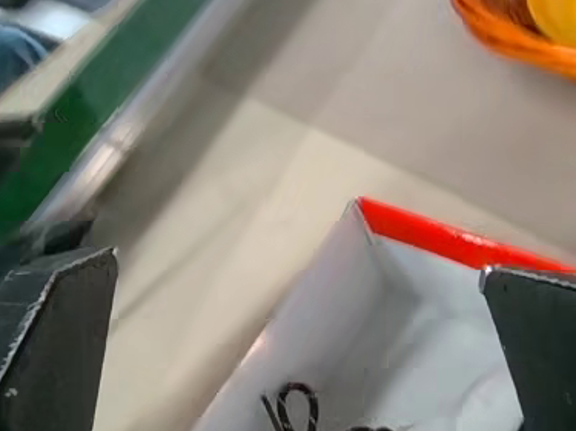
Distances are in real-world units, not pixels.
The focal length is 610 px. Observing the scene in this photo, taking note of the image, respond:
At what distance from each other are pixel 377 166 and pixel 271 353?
0.585ft

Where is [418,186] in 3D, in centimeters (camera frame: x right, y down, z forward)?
(7.9, -1.7, 37.6)

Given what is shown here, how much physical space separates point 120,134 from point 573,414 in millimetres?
366

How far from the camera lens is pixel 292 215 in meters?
0.396

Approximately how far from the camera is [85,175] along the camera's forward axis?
387mm

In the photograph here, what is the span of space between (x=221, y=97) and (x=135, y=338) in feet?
0.691

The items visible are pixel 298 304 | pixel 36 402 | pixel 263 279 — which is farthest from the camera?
pixel 263 279

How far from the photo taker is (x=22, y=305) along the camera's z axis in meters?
0.070

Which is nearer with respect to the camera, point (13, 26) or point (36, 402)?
point (36, 402)

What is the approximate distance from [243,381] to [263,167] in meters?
0.209

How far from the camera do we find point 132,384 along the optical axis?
0.357 metres

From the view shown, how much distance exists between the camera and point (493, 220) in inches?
13.44

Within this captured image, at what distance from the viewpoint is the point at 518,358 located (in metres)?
0.095

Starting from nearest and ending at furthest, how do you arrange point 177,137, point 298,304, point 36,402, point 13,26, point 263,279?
point 36,402 < point 298,304 < point 263,279 < point 177,137 < point 13,26

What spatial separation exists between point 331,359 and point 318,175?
14.8cm

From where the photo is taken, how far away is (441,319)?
1.013 feet

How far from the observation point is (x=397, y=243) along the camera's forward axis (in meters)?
0.282

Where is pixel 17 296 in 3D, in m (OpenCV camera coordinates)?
(-0.033, 0.010, 0.072)

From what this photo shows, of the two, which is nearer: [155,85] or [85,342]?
[85,342]

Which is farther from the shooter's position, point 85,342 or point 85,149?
point 85,149

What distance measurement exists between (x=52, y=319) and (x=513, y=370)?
7.0 centimetres

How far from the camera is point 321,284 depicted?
0.894 ft

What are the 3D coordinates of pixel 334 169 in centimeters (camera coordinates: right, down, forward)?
(3.1, -3.0, 40.9)
